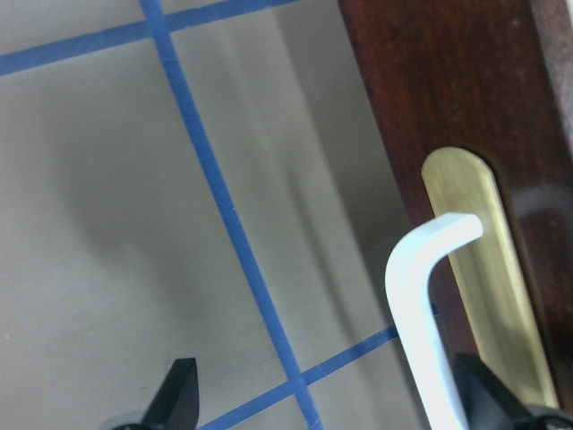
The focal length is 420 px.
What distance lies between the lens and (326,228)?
0.282 meters

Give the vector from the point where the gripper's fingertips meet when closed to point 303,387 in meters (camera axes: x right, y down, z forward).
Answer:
(-0.002, 0.059, 0.123)

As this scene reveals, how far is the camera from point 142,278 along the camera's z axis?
0.248 meters

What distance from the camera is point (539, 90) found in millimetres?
107

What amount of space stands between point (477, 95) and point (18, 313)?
24.8 cm

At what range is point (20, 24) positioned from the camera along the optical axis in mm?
222

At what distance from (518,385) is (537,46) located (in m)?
0.111

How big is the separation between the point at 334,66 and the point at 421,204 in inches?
6.05

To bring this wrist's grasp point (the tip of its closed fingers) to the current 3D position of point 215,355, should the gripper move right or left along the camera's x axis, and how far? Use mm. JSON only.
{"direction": "left", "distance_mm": 59}

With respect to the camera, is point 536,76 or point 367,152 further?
point 367,152

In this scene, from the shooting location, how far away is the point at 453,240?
13.5 cm

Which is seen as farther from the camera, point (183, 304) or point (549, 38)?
point (183, 304)

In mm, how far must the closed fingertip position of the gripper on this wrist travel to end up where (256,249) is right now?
119

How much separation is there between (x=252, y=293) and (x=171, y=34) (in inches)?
6.53

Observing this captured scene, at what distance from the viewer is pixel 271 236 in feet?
0.889

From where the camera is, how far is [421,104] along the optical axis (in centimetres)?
14.1

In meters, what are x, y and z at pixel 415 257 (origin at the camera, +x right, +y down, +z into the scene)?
(0.041, 0.013, 0.133)

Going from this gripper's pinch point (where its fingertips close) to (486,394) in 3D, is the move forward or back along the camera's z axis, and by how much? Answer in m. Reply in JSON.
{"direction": "back", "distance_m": 0.041}

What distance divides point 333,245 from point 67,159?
0.562 feet

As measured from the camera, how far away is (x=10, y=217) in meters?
0.225

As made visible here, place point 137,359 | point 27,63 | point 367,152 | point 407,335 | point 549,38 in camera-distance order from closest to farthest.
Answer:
point 549,38 → point 407,335 → point 27,63 → point 137,359 → point 367,152

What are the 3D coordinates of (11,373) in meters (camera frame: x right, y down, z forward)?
(-0.154, 0.087, 0.229)

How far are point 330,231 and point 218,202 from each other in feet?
0.258

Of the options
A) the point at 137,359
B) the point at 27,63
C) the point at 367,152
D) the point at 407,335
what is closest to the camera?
the point at 407,335

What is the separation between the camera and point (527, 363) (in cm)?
13.7

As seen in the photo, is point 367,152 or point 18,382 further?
point 367,152

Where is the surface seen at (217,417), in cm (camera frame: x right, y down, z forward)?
(-4.6, 12.9, 26.6)
